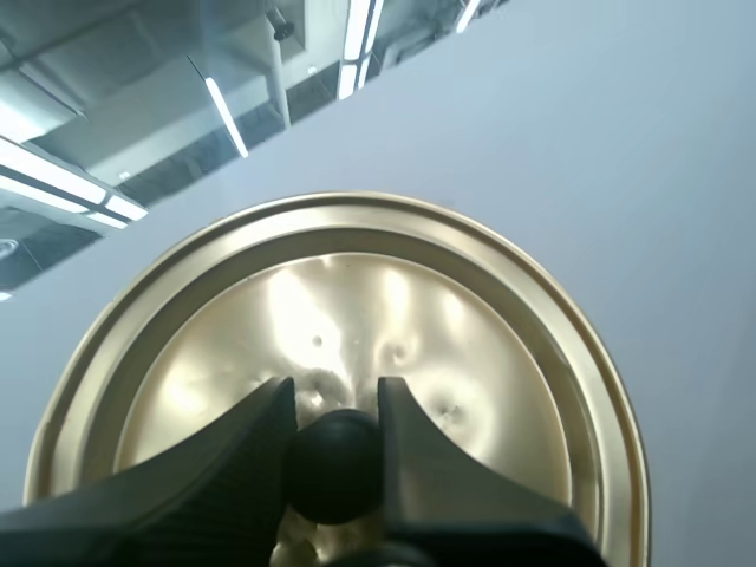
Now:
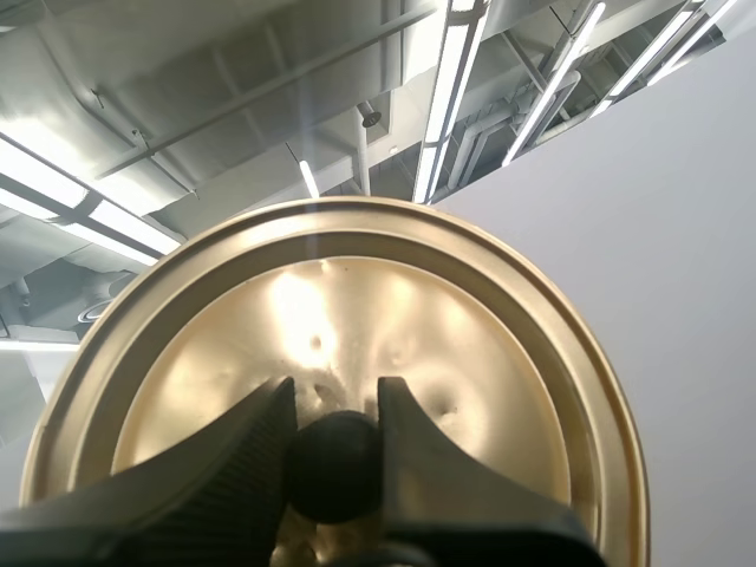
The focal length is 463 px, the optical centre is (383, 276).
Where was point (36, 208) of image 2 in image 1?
out of view
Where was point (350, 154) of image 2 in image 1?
[263, 73]
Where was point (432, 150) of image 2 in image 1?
[352, 68]
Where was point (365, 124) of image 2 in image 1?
[277, 37]
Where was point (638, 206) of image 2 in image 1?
[549, 102]
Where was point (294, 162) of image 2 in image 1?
[200, 80]
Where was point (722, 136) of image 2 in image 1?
[632, 29]
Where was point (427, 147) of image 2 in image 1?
[346, 64]
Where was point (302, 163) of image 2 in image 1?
[210, 82]
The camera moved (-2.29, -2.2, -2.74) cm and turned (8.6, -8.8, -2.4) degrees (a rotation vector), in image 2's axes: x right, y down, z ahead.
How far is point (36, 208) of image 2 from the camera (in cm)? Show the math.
Match in image 1: out of view, so can't triangulate
Depth ≈ 165.7 cm
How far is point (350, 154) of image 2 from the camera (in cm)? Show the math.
Match in image 1: (263, 73)
Lens distortion: small
Corrected for the turn = (263, 73) rotated by (-8.6, 8.8, 2.4) degrees = (347, 152)
Disparity in x = 347 − 350 = -3 px, too small to triangulate
Depth ≈ 334.8 cm
